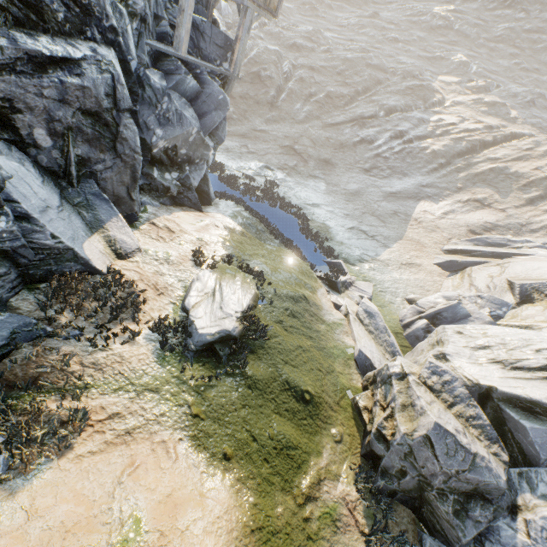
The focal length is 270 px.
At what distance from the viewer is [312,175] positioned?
86.9 feet

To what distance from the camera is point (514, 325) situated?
12.1m

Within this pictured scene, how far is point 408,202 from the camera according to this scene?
1005 inches

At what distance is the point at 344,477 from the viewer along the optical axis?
6.68 m

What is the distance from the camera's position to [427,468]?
605 cm

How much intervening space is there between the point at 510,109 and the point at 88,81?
56.4 metres

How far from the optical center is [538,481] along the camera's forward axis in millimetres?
6496

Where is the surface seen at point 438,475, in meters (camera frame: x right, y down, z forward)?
(3.59, 4.41, 5.96)

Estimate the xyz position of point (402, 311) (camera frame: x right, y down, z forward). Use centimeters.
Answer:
(684, 201, 1444)

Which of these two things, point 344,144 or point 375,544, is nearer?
point 375,544

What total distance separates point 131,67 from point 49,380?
9.02 meters

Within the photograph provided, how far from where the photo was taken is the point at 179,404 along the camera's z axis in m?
5.90

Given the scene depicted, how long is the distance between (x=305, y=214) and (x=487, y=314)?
1294 centimetres

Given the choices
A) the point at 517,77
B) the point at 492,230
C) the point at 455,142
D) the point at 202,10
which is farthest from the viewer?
the point at 517,77

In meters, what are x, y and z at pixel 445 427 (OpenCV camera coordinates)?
(3.79, 3.40, 6.02)

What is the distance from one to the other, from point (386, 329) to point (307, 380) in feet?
18.5

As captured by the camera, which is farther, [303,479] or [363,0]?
[363,0]

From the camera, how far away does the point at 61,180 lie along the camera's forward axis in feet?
22.7

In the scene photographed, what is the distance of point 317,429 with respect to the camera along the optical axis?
7258mm

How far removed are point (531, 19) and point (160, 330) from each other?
114m

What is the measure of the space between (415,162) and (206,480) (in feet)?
110

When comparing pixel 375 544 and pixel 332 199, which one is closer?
pixel 375 544

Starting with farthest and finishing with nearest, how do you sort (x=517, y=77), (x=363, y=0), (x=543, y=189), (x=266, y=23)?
1. (x=363, y=0)
2. (x=517, y=77)
3. (x=266, y=23)
4. (x=543, y=189)
